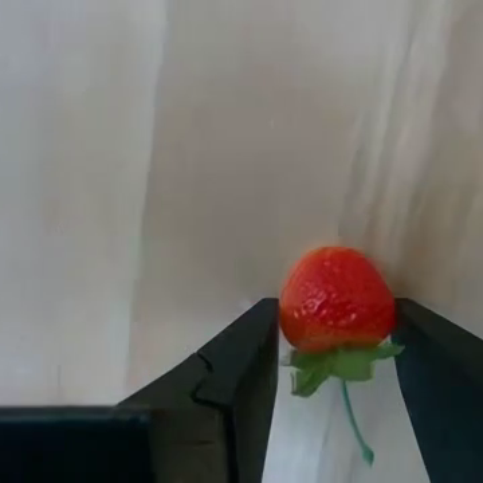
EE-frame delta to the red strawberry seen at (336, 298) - left by 3mm, up by 12mm, back by 11mm
